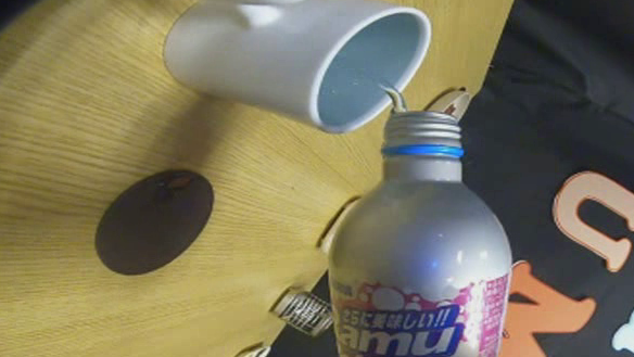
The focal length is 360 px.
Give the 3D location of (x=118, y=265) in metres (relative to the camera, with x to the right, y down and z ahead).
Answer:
(-0.143, 0.058, 0.215)

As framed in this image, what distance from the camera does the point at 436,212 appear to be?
9.9 centimetres

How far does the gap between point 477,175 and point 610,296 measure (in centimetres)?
53.1

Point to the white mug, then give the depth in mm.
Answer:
(295,54), 121 mm

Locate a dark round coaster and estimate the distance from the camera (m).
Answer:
(152,221), 0.228 m

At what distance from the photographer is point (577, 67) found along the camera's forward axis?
0.632m

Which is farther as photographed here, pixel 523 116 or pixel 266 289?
pixel 523 116

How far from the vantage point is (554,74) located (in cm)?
69.3

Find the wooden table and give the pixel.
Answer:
(62, 276)

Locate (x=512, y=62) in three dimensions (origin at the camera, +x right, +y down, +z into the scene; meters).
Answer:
(0.448, -0.356, 0.744)

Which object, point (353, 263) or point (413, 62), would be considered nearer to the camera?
point (353, 263)

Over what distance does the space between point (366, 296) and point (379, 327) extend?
0.012m

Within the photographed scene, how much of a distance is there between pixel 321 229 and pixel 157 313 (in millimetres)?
323

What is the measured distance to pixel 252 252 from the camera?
40.4 cm

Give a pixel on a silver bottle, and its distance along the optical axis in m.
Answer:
[420,276], 0.091 m

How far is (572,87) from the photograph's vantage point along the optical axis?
688mm

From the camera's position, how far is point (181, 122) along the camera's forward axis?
0.200m

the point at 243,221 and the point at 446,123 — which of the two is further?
the point at 243,221

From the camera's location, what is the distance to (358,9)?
0.116 meters

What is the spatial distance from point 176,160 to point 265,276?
322 mm

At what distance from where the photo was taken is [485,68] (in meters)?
0.765
